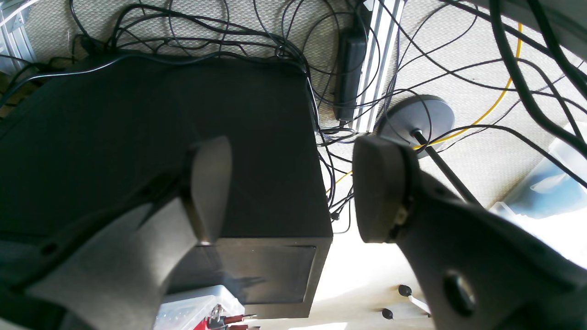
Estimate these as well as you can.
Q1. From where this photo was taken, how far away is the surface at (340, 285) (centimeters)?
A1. 140.1 cm.

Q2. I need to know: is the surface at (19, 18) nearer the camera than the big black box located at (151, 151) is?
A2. No.

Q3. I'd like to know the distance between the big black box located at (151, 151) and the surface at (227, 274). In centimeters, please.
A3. 18.3 cm.

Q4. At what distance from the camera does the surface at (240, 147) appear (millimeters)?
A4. 335 mm.

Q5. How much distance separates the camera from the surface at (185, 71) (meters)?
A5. 0.523 m.

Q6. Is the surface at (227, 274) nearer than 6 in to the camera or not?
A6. No.

